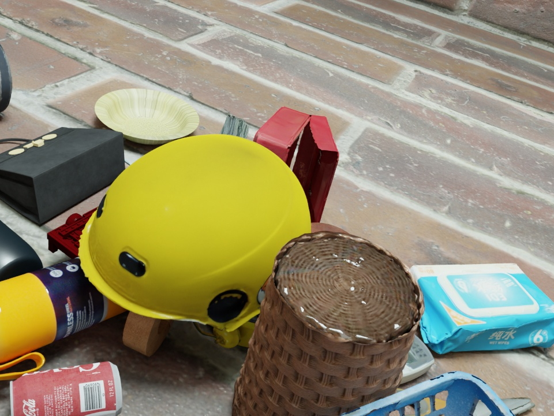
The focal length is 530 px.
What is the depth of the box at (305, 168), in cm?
79.4
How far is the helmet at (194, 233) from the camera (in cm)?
53.6
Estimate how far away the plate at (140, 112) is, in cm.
95.2
